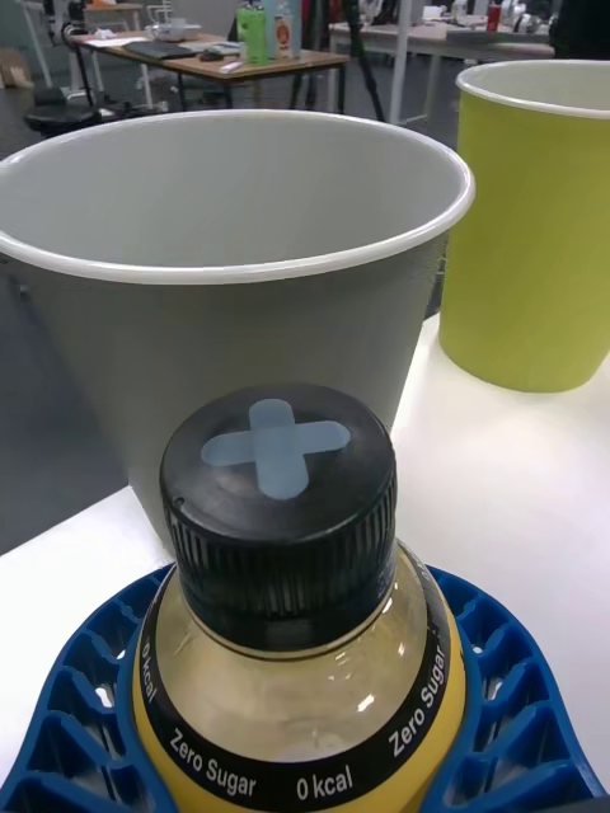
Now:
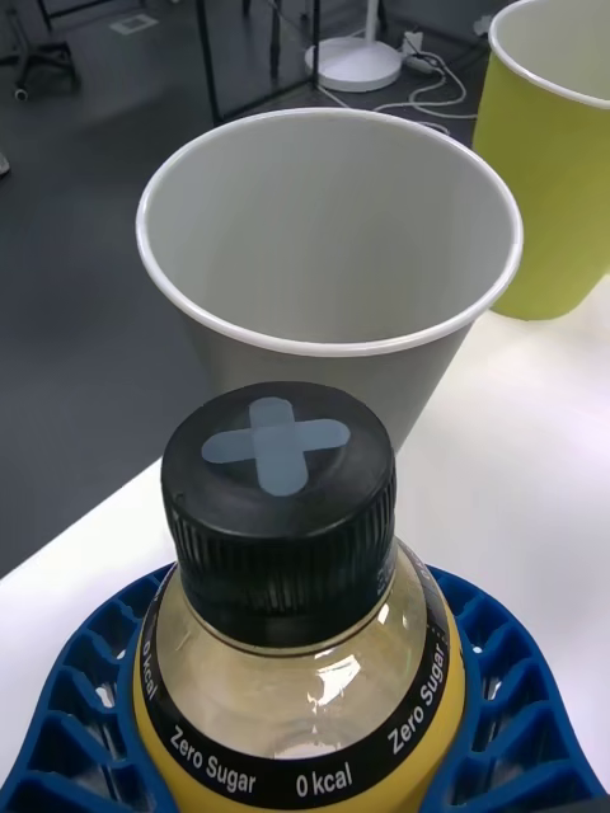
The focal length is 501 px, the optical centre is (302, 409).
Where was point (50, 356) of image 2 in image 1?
[47, 453]
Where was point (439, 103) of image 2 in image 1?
hidden
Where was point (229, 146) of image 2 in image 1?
[147, 140]
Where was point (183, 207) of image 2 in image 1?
[81, 193]
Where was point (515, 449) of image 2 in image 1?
[513, 536]
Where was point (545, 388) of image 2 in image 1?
[552, 465]
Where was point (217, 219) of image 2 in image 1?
[135, 224]
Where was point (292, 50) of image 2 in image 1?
hidden
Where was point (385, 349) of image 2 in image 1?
[242, 276]
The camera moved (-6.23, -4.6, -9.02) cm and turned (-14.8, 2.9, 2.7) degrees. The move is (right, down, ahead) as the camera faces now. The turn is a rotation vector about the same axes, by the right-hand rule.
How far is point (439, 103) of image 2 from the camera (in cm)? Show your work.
Same point in image 1: hidden, so can't triangulate
Estimated depth ≈ 226.5 cm
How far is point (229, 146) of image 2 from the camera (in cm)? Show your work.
Same point in image 1: (147, 140)
Lens distortion: small
Without the rotation = (147, 140) rotated by (14.8, -2.9, -2.7) degrees = (64, -56)
Disparity in y = -56 - 146 = -202 px
Pixels from centre = -56 - 409 = -465 px
Depth = (focal length · move down - pixels from centre · move ahead) / disparity = (501 · (-4.6) - (-465) · (-9.02)) / (-202) = (-2304.6 - 4194.3) / (-202) = -6498.9 / (-202) = 32.2 cm
